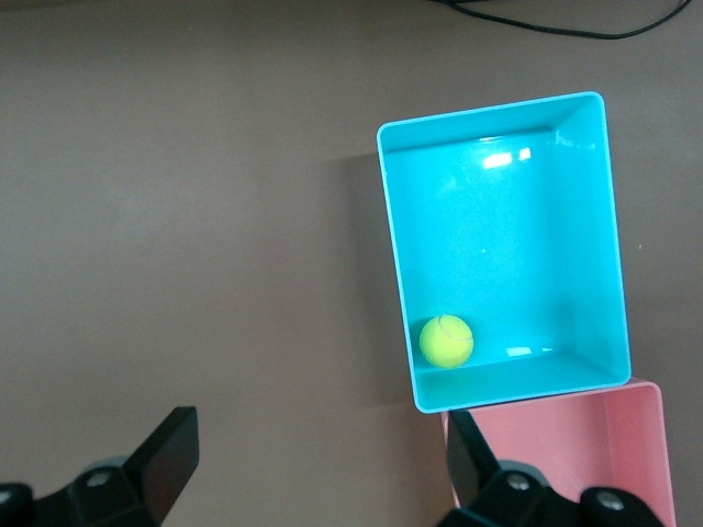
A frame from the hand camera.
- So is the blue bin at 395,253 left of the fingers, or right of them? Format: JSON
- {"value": "right"}
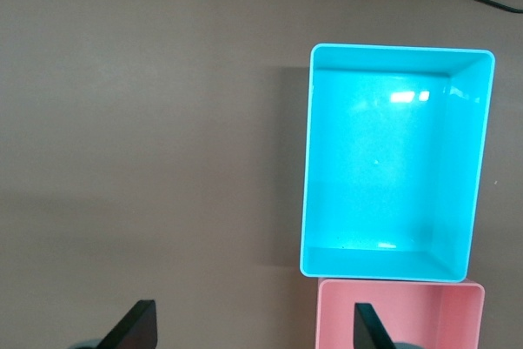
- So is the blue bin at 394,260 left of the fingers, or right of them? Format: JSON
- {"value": "right"}
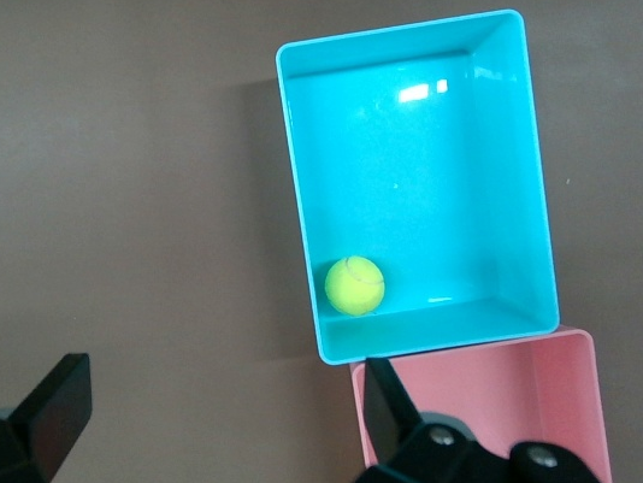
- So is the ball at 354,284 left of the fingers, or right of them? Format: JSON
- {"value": "right"}
